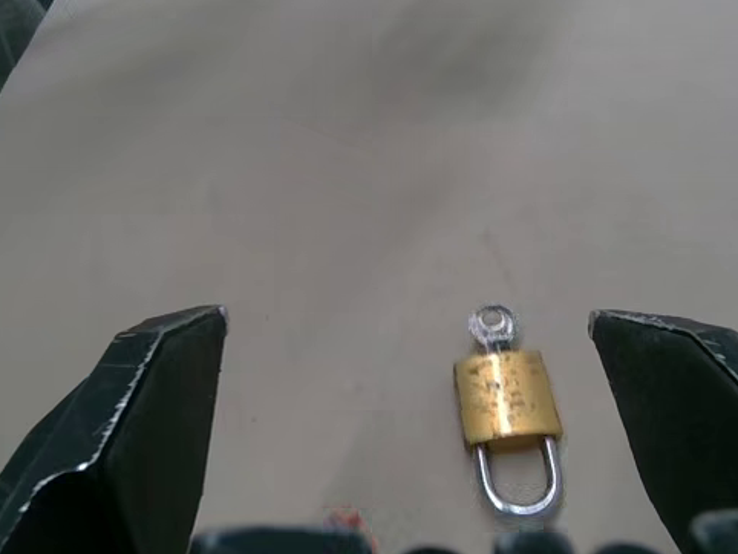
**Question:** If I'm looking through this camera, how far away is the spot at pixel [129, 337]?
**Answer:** 2.9 inches

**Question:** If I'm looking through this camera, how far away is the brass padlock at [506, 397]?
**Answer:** 5.4 inches

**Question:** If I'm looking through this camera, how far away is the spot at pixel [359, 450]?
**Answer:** 5.3 inches

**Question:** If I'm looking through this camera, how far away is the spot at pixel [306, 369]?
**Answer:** 5.9 inches

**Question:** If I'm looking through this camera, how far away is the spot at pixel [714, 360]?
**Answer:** 2.8 inches

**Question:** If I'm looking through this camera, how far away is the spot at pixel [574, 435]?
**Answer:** 5.2 inches

